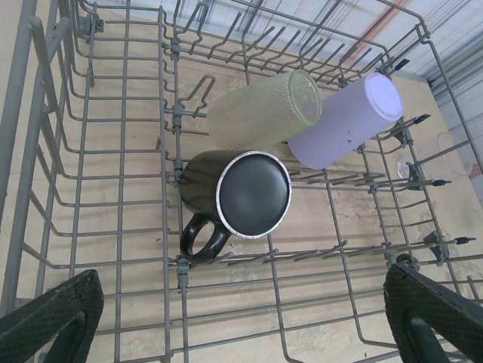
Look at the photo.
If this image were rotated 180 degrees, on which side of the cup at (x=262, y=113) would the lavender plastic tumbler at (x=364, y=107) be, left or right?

left

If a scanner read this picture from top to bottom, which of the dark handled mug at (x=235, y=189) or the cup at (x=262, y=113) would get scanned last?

the dark handled mug

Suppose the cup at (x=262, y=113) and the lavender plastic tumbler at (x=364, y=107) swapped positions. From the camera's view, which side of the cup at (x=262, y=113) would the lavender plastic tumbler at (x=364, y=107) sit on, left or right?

left

